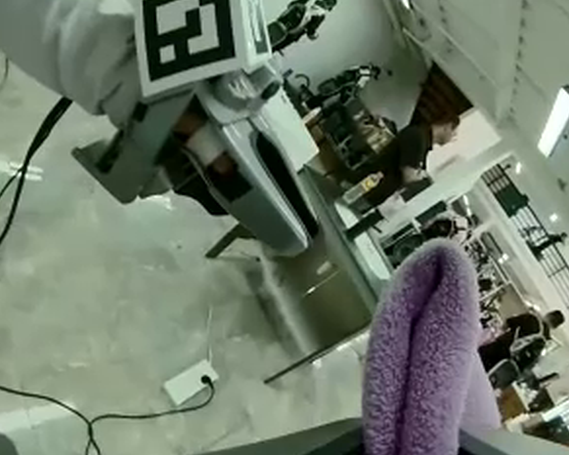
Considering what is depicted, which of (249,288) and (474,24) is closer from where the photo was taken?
(249,288)

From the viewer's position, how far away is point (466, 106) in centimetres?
394.7

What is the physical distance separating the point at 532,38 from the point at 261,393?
3.498 meters

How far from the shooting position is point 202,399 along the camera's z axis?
1119 millimetres

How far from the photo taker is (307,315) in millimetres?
1692

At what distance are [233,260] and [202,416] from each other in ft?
3.130

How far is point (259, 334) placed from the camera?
5.212 ft

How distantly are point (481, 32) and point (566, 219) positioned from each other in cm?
253.5

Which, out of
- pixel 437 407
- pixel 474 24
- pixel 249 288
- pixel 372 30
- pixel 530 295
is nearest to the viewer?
pixel 437 407

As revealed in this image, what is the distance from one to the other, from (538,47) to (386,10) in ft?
9.928

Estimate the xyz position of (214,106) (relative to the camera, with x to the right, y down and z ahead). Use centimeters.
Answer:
(-4.4, -7.0, 18.3)

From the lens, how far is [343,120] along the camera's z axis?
15.121 feet

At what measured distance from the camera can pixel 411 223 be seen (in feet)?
13.257

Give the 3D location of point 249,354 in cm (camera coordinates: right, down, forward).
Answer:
(-20.0, 60.9, 144.8)

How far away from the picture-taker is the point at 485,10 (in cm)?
235.3

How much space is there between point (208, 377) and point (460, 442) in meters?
1.327

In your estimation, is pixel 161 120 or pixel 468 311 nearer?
pixel 468 311

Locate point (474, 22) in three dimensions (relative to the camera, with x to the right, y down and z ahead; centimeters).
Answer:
(192.2, -254.8, 271.9)

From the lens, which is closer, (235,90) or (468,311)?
(468,311)

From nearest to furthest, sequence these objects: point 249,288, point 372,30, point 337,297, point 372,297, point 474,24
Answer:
1. point 372,297
2. point 337,297
3. point 249,288
4. point 474,24
5. point 372,30

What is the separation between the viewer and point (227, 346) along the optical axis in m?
1.400

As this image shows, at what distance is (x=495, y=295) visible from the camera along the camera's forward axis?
13.255 ft

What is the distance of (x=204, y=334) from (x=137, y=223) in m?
0.636
